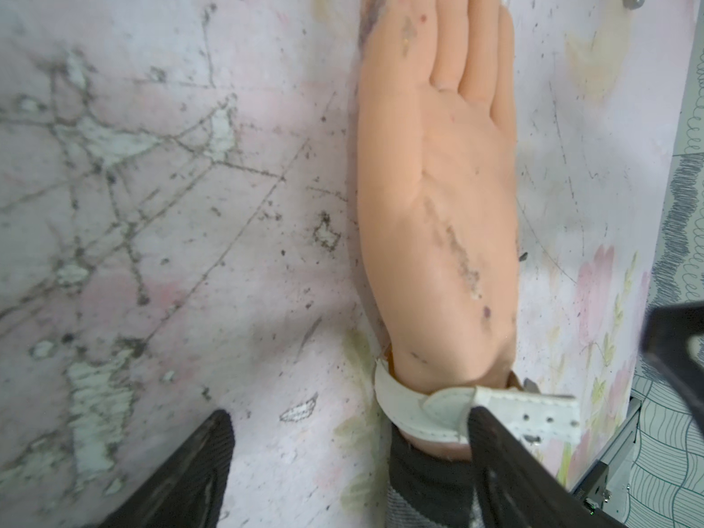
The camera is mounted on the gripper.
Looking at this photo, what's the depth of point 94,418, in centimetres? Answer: Around 7.6 centimetres.
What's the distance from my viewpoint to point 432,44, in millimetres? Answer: 100 millimetres.
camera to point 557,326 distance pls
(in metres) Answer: Roughly 0.251 metres from the viewpoint.
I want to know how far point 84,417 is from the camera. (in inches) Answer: Roughly 2.9 inches.
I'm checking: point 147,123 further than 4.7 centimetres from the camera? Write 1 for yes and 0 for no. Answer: 1
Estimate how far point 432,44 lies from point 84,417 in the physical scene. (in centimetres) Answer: Roughly 14.3 centimetres.
